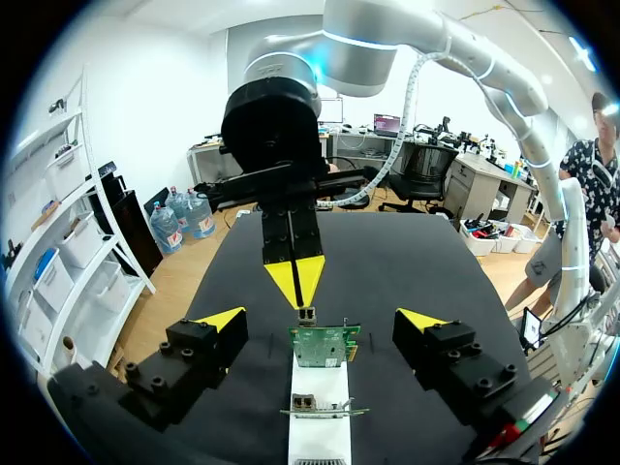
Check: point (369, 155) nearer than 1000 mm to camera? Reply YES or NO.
NO
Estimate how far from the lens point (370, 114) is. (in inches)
96.7 in or so.
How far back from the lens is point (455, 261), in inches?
It's 17.2 in away.
